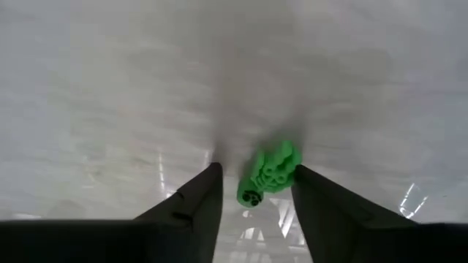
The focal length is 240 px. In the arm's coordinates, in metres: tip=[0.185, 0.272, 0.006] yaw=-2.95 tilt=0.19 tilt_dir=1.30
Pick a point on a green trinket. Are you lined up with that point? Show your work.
Green trinket: pixel (268, 173)
Where the gripper would land: (257, 172)
Offset right in the picture ≈ 0.004 m
Offset up in the picture ≈ 0.006 m
Picture right, in the arm's axes = (cos(yaw), sin(yaw)) = (cos(-2.95), sin(-2.95)) = (-0.982, -0.190)
Picture up, in the arm's axes = (-sin(yaw), cos(yaw)) = (0.190, -0.982)
Move = offset right × picture right + offset up × picture up = 0.004 × (-0.982, -0.190) + 0.006 × (0.190, -0.982) = (-0.003, -0.007) m
New position = tip + move = (0.185, 0.272) + (-0.003, -0.007) = (0.182, 0.265) m
Length of the move = √((-0.003)² + (-0.007)²) = 0.008 m
Lined up (within 0.02 m)? 0.008 < 0.02, so yes
